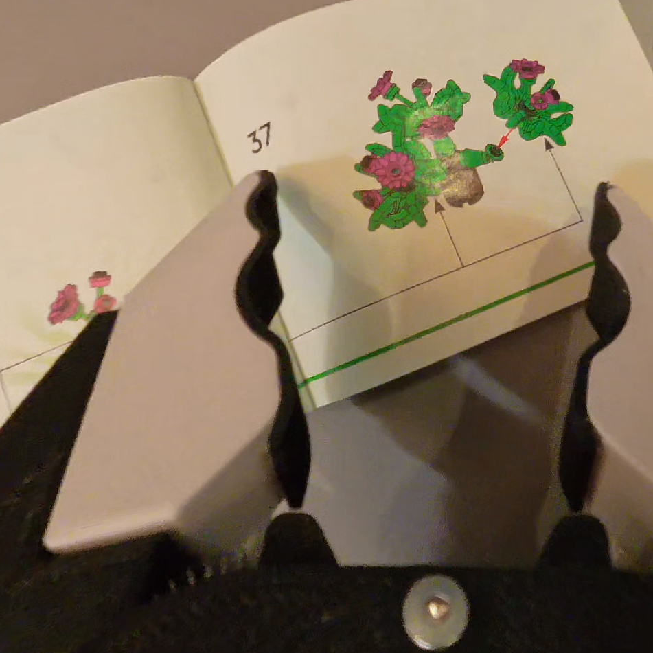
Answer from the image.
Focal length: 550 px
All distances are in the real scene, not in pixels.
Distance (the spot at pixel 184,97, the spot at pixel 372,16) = 62 mm.
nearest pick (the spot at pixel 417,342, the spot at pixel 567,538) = The spot at pixel 567,538.
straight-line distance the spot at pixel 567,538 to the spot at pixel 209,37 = 168 mm.
